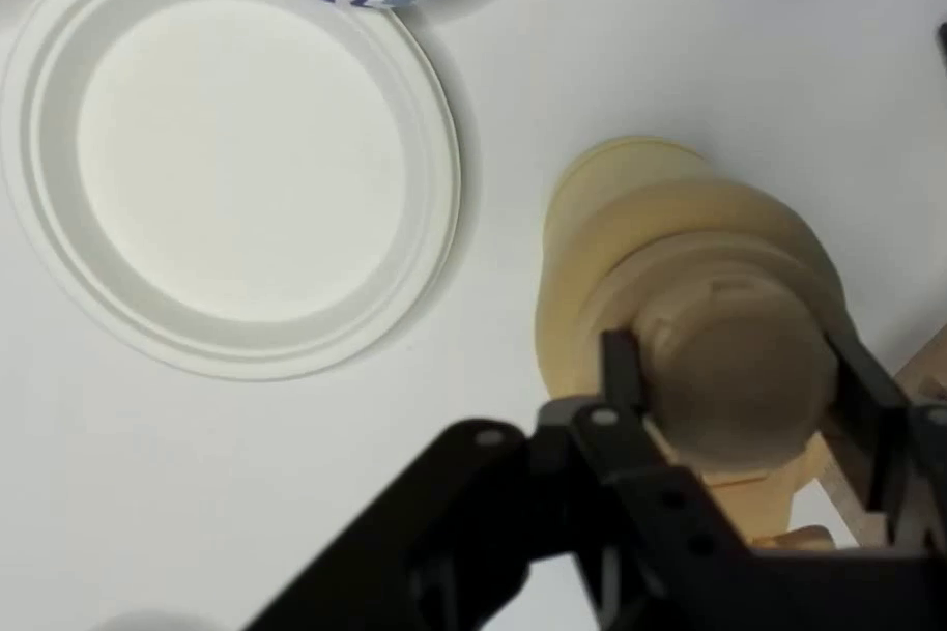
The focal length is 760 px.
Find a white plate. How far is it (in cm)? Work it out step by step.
Pixel: (237, 159)
Endpoints: (10, 60), (442, 268)
Apparent size = sqrt((442 - 10)^2 + (268 - 60)^2) = 479 px
True size ≈ 22.4 cm
Depth = focal length * true size / apparent size = 760 * 22.4 / 479 = 35.5 cm
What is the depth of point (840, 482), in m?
0.401
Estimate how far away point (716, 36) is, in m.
0.377
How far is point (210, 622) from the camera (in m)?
0.467
